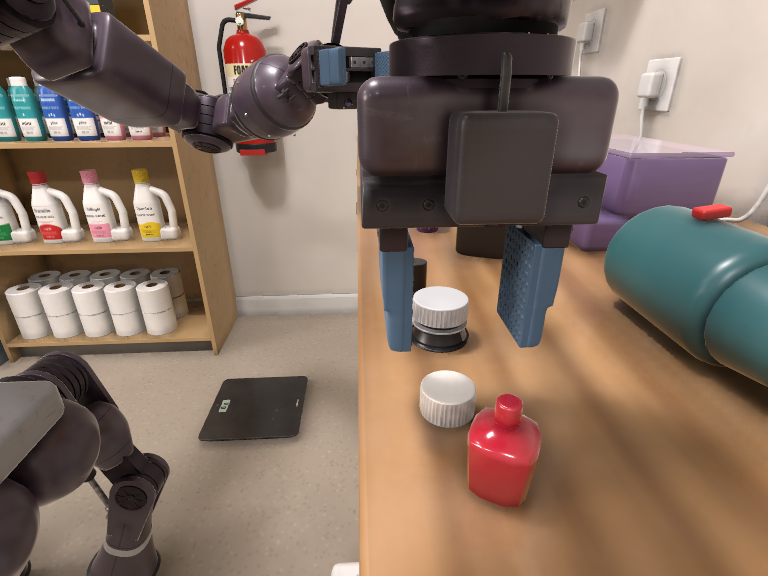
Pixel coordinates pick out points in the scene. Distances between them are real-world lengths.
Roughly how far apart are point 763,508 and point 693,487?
0.083 ft

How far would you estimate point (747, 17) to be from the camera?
23.12 inches

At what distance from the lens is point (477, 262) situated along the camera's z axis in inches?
17.72

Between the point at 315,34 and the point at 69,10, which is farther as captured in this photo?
the point at 315,34

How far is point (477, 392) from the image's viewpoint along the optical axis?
0.257 meters

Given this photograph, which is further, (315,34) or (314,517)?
(315,34)

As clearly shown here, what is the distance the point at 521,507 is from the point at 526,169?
0.142m

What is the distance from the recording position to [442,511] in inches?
7.26

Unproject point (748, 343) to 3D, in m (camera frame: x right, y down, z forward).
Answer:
(0.194, 0.030, 0.229)

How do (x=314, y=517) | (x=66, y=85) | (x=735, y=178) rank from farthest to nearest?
(x=314, y=517) → (x=66, y=85) → (x=735, y=178)

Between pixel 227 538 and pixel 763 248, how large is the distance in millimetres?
1151

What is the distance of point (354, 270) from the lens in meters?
1.972

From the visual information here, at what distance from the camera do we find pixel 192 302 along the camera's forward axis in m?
1.966

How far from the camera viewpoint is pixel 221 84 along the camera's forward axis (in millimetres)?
1625

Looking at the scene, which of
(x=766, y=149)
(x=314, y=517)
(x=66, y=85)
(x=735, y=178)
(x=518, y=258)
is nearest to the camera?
(x=518, y=258)

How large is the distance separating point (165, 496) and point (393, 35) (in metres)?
1.666

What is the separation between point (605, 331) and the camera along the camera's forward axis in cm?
32.1

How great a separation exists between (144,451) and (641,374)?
1388mm

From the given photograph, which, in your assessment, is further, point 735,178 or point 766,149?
point 735,178

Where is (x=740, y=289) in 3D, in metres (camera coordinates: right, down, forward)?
(0.197, 0.001, 0.238)

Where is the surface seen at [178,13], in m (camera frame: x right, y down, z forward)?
(-0.683, -0.913, 1.430)

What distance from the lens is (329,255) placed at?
76.17 inches

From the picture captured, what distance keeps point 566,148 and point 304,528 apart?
3.669 ft
